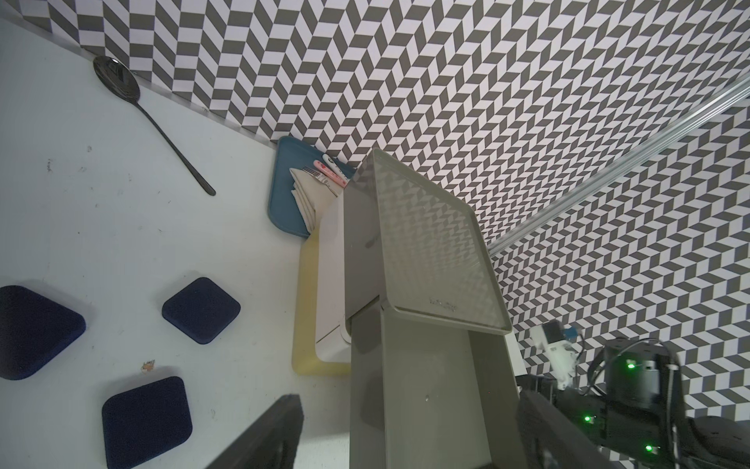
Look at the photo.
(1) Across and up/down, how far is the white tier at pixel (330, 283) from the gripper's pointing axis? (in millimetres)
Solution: left: 79, down: 87
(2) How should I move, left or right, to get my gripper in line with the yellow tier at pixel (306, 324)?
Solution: left
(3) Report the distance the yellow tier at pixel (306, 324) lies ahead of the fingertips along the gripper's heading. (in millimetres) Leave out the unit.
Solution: 201
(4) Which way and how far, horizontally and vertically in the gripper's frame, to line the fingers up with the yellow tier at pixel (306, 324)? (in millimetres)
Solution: left: 117, down: 146
